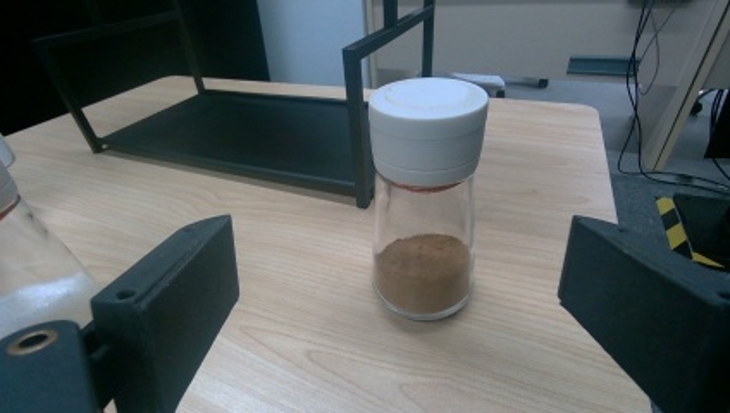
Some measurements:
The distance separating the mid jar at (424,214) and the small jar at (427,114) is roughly 0.056 m.
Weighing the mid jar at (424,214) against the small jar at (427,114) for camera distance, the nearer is the small jar.
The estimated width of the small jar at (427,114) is 0.054 m.
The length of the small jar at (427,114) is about 0.148 m.
